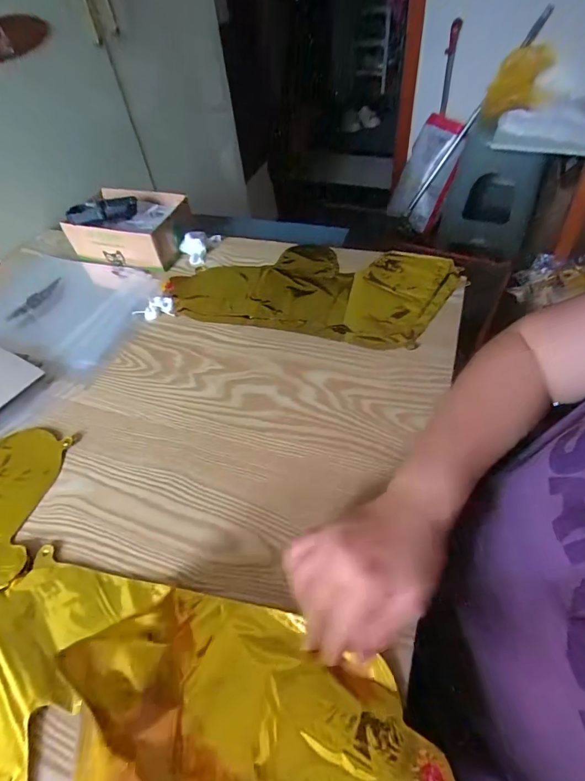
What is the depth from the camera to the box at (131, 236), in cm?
69.6
